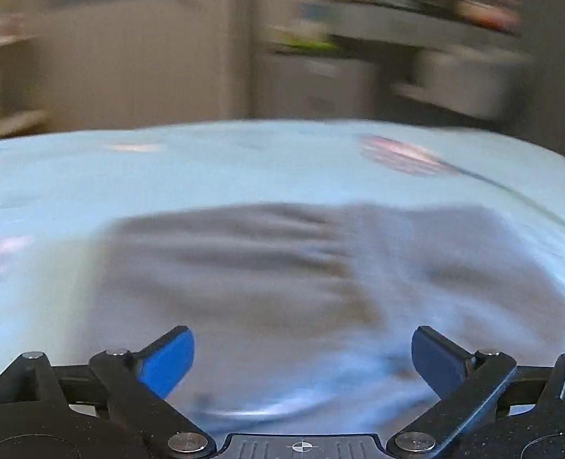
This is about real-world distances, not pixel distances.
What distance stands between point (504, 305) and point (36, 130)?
2033 mm

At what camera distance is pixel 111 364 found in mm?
87

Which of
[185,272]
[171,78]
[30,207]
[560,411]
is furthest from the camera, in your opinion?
[171,78]

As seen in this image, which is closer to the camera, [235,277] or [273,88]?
[235,277]

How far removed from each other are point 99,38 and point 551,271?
1.928m

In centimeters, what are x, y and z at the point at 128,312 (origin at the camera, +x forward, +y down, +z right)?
(30.6, 7.0, -13.2)

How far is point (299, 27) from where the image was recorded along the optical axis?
157.2 centimetres

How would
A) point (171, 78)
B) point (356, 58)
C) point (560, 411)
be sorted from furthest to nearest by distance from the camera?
point (171, 78) → point (356, 58) → point (560, 411)

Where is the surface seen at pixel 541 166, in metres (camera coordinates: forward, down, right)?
(0.644, -0.132, 0.518)

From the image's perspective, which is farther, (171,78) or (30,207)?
(171,78)

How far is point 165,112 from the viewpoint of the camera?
176.8cm

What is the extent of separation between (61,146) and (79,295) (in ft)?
1.367

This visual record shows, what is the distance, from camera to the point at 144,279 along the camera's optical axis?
33.4cm

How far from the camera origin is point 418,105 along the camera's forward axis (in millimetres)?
1532

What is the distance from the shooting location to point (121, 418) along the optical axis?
69 millimetres

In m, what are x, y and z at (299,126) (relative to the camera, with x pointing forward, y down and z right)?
(0.685, -0.187, 0.029)

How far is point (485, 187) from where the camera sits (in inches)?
21.58

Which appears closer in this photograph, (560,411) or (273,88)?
(560,411)

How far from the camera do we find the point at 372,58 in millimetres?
1444

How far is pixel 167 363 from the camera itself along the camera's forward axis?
11.1cm

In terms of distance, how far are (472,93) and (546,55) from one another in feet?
1.517

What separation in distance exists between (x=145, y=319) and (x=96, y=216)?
0.666ft

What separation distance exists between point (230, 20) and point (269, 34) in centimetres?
22.9
